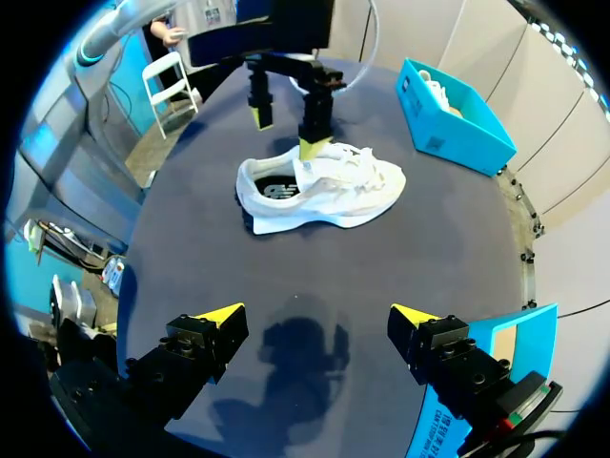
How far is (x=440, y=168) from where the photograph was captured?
41.7cm

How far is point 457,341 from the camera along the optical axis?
6.6 centimetres

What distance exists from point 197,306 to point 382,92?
0.783 metres

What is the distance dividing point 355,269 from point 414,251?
118 mm

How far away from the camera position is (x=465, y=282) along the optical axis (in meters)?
0.317

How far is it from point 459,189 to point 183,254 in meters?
0.624

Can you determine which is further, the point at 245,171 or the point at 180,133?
the point at 180,133

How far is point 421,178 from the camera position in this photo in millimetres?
398

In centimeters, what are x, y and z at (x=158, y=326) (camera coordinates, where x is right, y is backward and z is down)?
(-29.6, -25.4, 17.0)

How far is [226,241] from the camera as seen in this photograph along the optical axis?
32.3cm

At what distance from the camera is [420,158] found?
422 mm

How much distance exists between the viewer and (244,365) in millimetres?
252

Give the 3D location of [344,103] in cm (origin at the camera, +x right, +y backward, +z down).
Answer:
(7.4, -48.4, -37.5)

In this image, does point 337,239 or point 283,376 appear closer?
point 283,376

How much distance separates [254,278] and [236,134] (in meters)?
0.350

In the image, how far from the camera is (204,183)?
363 millimetres

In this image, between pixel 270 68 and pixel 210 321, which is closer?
pixel 210 321
